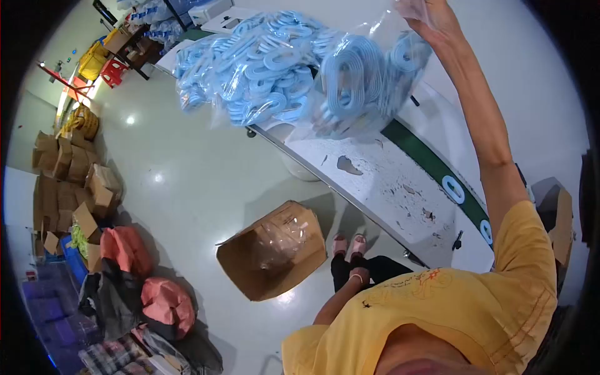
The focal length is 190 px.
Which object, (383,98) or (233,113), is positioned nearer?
(383,98)

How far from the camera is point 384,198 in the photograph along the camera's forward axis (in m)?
0.490

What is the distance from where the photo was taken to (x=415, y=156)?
2.204 feet

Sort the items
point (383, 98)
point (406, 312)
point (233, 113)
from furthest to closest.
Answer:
point (233, 113), point (383, 98), point (406, 312)

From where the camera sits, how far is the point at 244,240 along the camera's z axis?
1259mm

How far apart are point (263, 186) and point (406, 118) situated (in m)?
1.049

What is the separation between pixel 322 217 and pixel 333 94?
1128 millimetres

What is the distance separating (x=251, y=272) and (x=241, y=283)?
0.104m

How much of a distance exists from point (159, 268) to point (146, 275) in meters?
0.148

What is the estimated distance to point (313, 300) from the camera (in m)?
1.318

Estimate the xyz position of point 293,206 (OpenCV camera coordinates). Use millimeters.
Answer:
(-47, 59, 1329)

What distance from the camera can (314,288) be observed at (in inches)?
50.70

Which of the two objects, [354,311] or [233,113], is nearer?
[354,311]

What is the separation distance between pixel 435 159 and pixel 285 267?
1039 mm

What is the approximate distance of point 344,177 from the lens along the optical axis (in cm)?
50.2

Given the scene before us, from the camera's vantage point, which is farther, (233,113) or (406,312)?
(233,113)

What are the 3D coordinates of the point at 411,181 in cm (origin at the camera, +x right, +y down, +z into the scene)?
(32.3, -4.8, 49.3)

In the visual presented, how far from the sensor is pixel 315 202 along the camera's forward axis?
133.7 cm

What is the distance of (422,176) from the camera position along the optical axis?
0.494 m

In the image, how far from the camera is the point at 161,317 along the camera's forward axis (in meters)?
0.951

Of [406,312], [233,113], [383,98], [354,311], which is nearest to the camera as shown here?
[406,312]

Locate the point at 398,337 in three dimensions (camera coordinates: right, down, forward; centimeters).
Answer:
(10.2, 14.5, 14.3)

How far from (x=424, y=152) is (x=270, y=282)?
1.030 meters
